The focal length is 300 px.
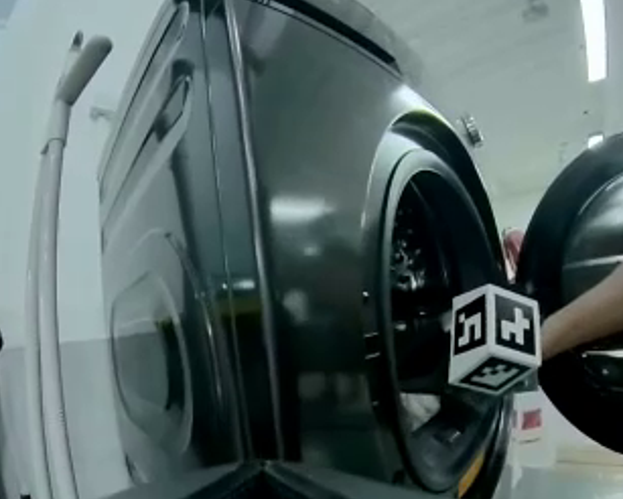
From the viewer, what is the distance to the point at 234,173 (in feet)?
0.529

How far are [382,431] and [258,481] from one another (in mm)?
130

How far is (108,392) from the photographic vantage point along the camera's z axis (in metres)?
0.469

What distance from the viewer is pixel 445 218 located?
1.722 feet

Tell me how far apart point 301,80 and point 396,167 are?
0.125m

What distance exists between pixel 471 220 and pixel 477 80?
3.477 m

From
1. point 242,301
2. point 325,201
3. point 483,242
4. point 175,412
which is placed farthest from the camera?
point 483,242

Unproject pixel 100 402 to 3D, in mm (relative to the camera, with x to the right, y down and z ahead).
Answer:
(-407, 289, 455)

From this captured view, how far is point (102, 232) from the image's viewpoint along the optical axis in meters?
0.470

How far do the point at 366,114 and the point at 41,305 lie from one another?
0.350 meters

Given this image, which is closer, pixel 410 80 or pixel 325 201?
pixel 325 201

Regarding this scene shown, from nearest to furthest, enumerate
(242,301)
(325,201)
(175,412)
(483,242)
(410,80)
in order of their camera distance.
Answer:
(242,301), (325,201), (175,412), (410,80), (483,242)

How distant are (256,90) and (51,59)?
1120 mm

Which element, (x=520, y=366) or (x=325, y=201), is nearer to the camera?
(x=325, y=201)

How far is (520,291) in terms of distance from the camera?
48.8cm

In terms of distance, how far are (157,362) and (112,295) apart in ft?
0.738

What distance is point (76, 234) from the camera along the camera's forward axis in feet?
2.265

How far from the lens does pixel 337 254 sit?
0.181m

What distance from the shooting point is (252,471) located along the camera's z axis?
85 mm

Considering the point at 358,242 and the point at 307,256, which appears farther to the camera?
the point at 358,242

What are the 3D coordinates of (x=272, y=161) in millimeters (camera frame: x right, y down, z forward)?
(-20, -48, 164)

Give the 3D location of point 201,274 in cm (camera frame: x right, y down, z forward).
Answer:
(-6.8, 1.5, 18.1)

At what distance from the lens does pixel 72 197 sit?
707mm
